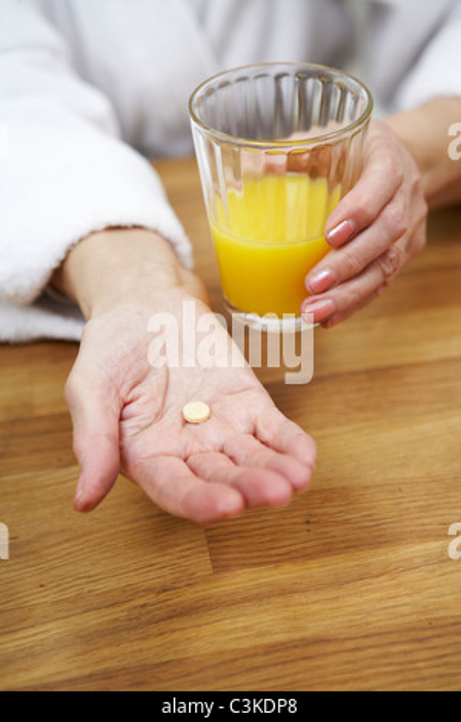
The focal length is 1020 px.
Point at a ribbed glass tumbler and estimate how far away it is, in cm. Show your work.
Position in the image: (277, 177)
Opposite edges: (255, 324), (289, 63)
Span in pixels = √((289 - 255)² + (324 - 63)²) = 263 px
Real span ≈ 11.8 cm
Distance from the camera = focal length · real span / span in pixels = 1020 · 11.8 / 263 = 45.8 cm
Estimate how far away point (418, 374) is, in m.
0.470
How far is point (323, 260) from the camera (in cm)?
44.7
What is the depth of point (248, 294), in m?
0.476
